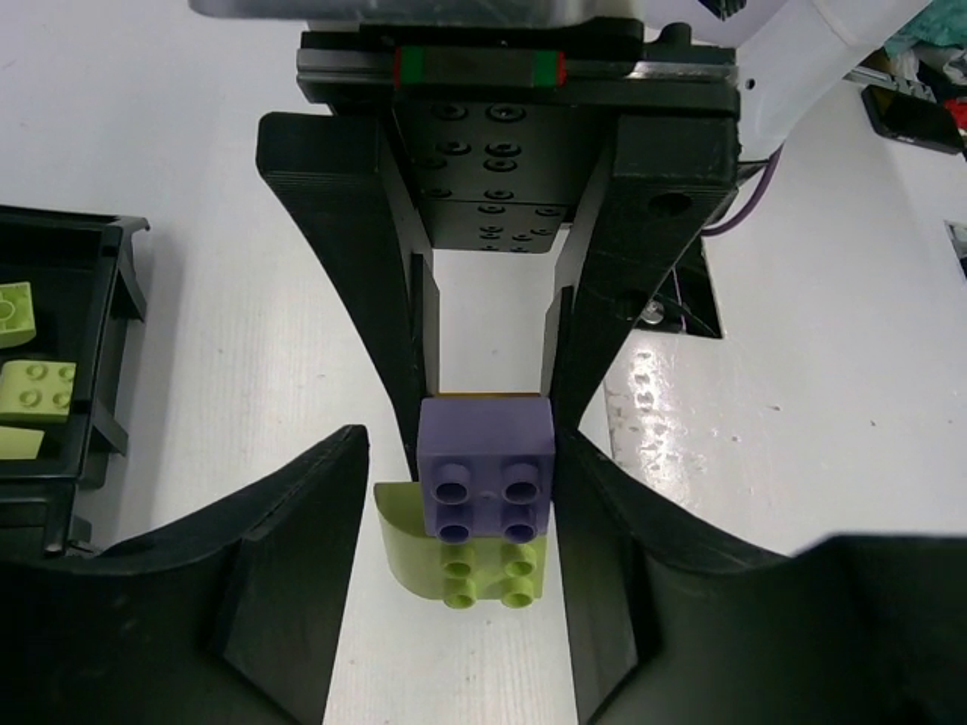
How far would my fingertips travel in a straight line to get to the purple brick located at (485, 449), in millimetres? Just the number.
18
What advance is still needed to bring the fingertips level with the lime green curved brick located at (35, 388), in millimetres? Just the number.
119
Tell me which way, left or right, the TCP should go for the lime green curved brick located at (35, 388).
left
